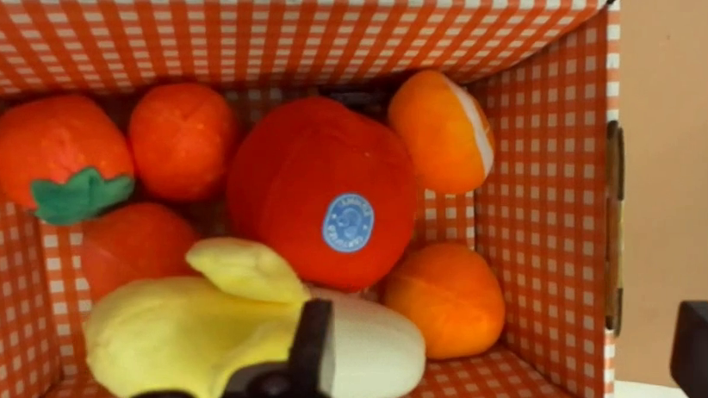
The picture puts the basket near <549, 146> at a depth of twenty-seven centimetres.
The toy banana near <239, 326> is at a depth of twenty-two centimetres.
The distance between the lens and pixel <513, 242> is thirty centimetres.
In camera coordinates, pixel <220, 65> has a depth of twenty-six centimetres.
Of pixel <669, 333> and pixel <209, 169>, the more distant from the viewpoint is pixel <669, 333>.
